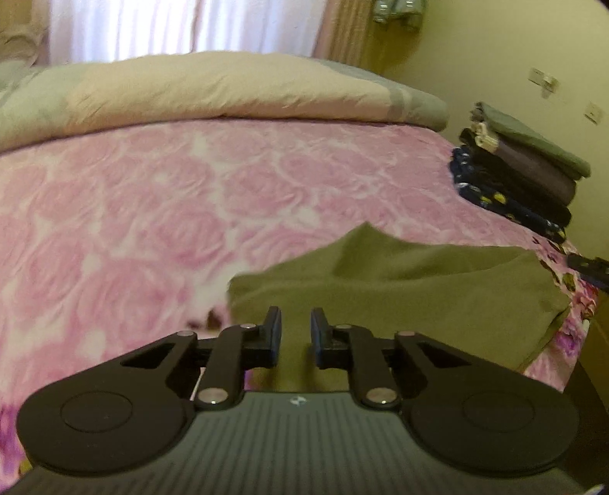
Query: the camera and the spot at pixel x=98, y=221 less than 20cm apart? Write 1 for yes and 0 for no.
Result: 0
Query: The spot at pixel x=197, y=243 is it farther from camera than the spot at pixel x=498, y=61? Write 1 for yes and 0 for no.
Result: 0
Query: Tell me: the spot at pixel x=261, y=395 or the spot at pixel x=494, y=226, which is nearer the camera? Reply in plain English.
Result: I'd say the spot at pixel x=261, y=395.
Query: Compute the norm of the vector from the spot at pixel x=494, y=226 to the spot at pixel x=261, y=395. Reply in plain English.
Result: The distance is about 55.0cm.
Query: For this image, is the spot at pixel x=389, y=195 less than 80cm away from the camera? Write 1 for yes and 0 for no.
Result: 1
